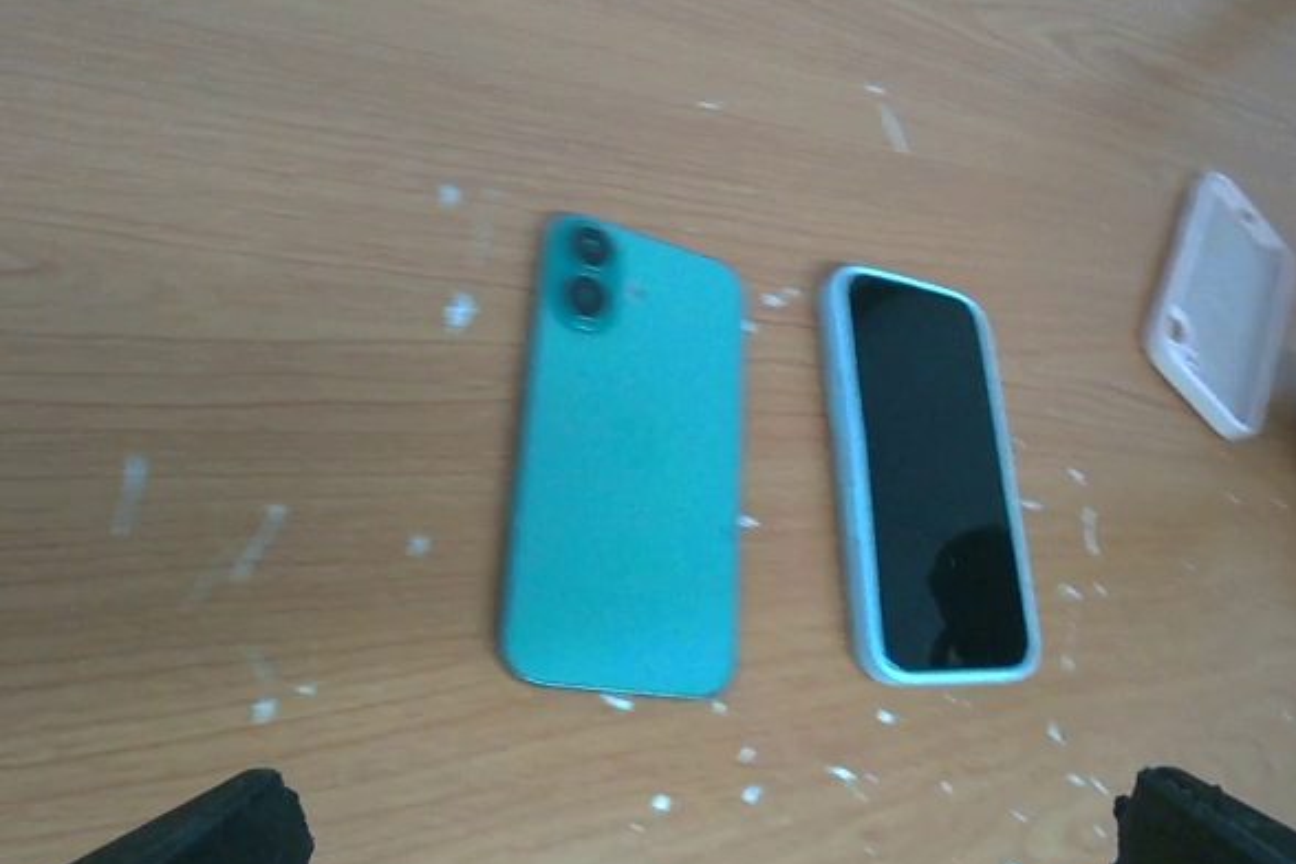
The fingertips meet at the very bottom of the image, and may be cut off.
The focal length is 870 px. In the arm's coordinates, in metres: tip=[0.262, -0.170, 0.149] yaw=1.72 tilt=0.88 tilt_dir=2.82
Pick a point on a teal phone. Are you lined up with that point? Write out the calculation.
Teal phone: pixel (624, 525)
Going straight down, the gripper lands at: (434, 808)
Gap right in the picture ≈ 0.045 m
Gap up in the picture ≈ 0.078 m
Picture right, in the arm's axes = (cos(yaw), sin(yaw)) = (cos(1.72), sin(1.72)) = (-0.149, 0.989)
Picture up, in the arm's axes = (-sin(yaw), cos(yaw)) = (-0.989, -0.149)
Move = gap right × picture right + gap up × picture up = 0.045 × (-0.149, 0.989) + 0.078 × (-0.989, -0.149) = (-0.084, 0.033) m
New position = tip + move = (0.262, -0.170) + (-0.084, 0.033) = (0.178, -0.137) m
Length of the move = √((-0.084)² + 0.033²) = 0.090 m
Lined up (within 0.02 m)? 0.090 ≥ 0.02, so no
